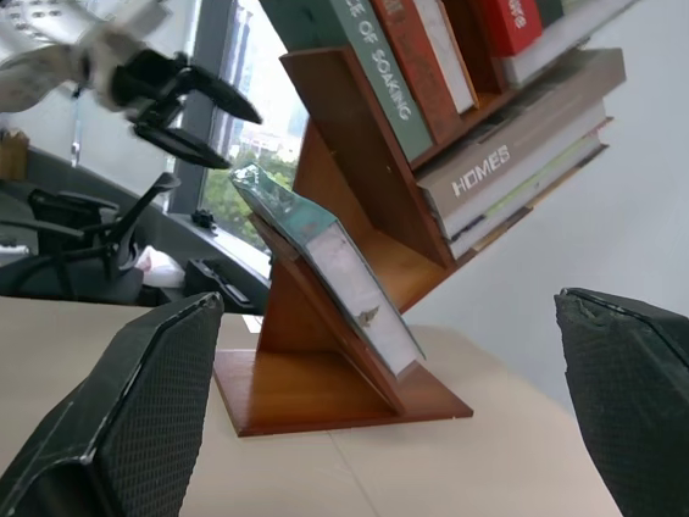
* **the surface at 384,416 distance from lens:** 490 mm
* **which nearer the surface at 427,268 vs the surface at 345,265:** the surface at 345,265
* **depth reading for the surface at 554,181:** 511 mm
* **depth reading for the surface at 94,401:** 63 mm
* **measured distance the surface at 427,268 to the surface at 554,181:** 166 mm
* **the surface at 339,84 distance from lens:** 427 mm
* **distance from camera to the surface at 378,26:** 394 mm
